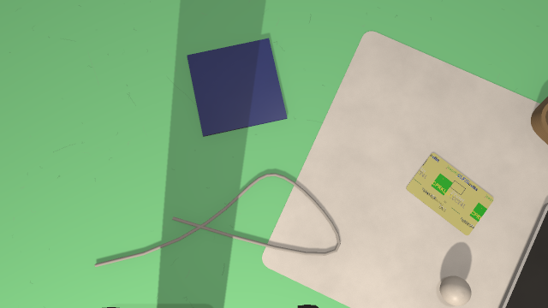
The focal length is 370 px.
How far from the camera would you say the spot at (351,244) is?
413mm

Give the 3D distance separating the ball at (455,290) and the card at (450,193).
105mm

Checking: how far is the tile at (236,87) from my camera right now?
432mm

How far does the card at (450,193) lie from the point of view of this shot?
420mm

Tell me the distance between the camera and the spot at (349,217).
417mm

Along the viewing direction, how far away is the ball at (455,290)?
379mm

